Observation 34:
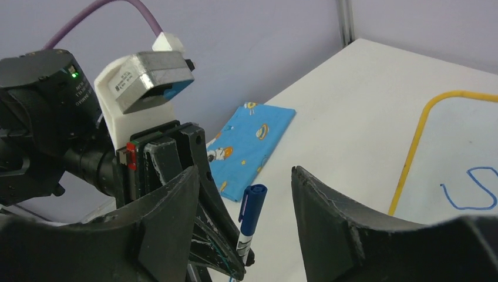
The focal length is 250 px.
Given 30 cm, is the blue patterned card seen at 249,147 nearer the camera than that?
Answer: no
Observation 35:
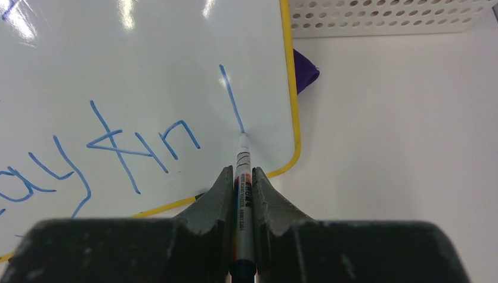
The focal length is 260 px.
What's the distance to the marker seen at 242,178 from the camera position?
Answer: 13.0 cm
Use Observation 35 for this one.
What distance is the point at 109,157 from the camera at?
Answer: 19.3 cm
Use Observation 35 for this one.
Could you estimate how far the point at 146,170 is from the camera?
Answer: 20.7 cm
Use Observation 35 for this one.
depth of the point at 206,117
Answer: 19.6 cm
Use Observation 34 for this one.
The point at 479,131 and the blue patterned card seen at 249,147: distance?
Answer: 45.0 cm
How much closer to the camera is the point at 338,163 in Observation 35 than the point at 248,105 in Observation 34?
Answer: 46.6 cm
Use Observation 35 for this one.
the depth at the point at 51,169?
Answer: 18.7 cm
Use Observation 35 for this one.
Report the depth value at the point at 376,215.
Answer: 25.2 cm
